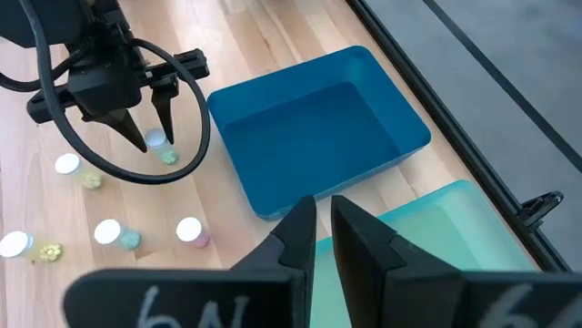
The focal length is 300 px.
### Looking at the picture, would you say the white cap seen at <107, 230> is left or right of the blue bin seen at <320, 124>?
left

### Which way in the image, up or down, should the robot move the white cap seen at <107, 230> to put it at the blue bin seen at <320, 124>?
up

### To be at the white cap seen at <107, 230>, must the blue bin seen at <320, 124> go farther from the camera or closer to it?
closer

